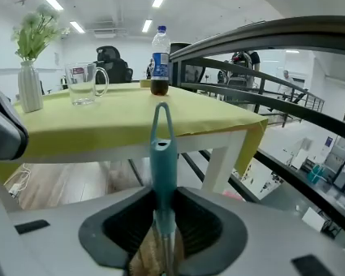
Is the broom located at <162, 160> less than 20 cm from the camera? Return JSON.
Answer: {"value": true}
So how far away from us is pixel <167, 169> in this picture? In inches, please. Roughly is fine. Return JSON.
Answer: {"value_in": 4}
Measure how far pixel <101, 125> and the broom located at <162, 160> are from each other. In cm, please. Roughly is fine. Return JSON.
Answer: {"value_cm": 10}
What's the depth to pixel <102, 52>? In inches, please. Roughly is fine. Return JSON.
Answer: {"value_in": 37}
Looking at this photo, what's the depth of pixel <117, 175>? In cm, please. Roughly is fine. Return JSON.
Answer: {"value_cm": 102}
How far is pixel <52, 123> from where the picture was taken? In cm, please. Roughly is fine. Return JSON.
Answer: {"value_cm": 13}
